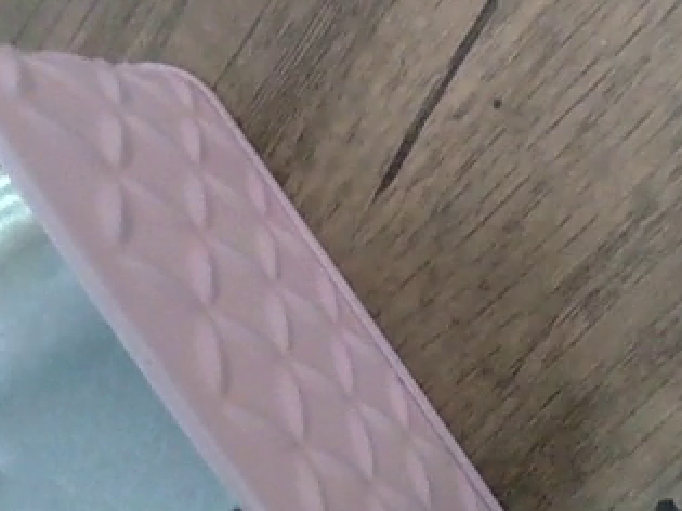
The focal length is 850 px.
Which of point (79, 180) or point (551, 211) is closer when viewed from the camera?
point (79, 180)

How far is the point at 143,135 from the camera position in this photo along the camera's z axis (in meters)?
0.097

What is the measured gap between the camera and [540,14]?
0.110 metres

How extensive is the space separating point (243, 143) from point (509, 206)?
38mm

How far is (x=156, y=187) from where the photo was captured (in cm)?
9.3

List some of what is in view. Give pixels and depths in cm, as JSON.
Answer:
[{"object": "pink tray", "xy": [310, 388], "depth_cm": 9.0}]

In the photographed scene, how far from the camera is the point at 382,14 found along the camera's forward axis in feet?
0.386

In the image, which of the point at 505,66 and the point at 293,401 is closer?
the point at 293,401

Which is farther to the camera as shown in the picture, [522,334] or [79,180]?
[522,334]

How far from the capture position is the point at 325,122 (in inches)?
4.81

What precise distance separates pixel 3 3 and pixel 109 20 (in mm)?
18

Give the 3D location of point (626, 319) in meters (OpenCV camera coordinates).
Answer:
(0.039, 0.009, 0.112)

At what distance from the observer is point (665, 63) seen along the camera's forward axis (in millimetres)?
106

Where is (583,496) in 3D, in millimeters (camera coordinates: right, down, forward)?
(34, 34, 116)

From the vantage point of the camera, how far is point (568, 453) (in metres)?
0.117

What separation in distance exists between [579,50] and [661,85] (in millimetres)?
12

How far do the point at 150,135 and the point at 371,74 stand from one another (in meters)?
0.035

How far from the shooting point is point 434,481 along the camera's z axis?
0.100 meters
